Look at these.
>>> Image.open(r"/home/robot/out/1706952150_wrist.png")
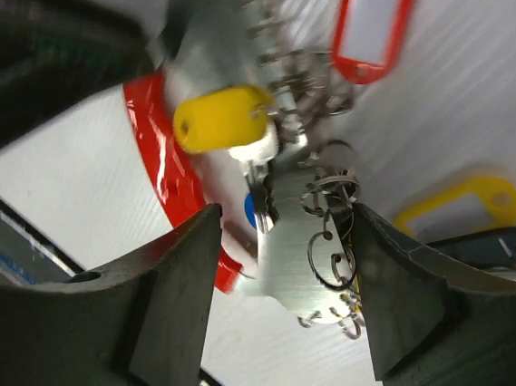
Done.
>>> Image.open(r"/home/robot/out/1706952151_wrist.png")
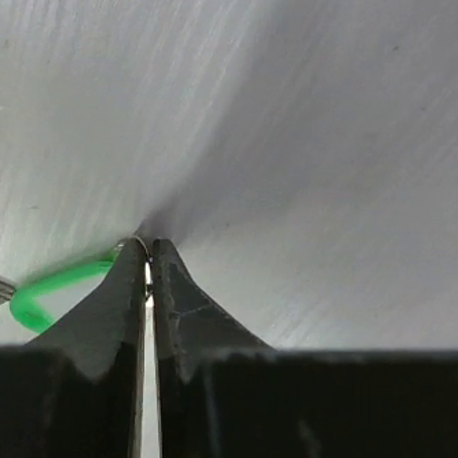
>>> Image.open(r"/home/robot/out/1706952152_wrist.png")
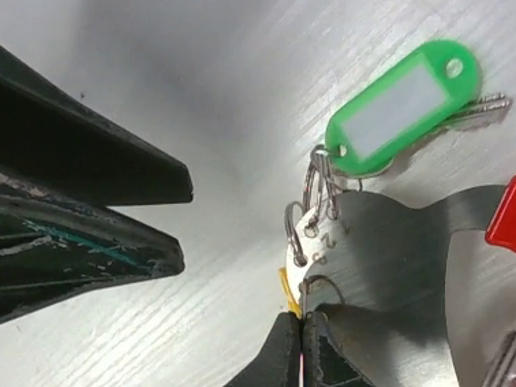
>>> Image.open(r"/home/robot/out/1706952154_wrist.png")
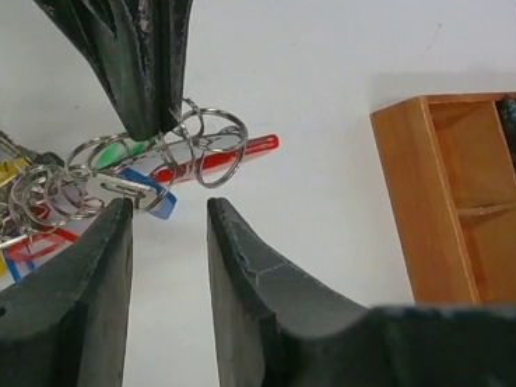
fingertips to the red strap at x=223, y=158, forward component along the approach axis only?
3 centimeters
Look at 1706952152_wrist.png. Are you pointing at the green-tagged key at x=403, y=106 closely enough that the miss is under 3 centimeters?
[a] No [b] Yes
a
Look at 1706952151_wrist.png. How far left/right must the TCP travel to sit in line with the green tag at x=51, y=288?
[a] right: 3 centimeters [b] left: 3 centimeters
b
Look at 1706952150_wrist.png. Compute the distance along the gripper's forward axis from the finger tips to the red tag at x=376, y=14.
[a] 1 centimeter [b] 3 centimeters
b
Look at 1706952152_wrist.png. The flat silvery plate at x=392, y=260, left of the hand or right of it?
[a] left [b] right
b
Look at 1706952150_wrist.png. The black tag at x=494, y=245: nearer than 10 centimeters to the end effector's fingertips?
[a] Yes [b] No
a
